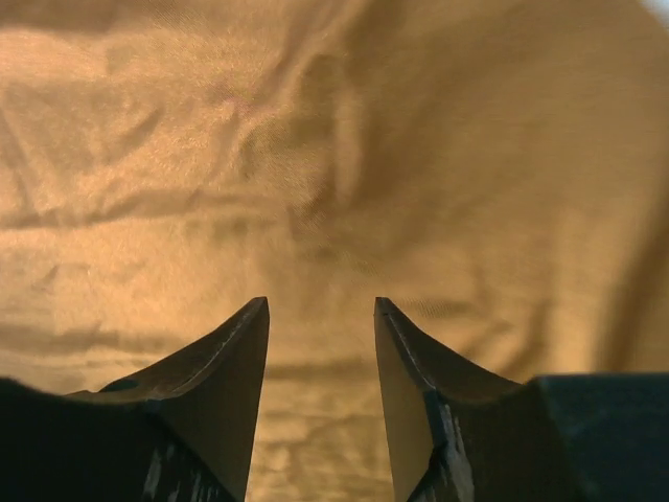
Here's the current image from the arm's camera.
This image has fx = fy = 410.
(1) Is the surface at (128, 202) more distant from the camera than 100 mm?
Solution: yes
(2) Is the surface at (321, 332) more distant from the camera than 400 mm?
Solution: no
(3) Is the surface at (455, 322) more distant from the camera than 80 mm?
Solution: yes
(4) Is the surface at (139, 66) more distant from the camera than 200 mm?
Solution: no
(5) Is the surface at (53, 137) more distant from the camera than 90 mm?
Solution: yes
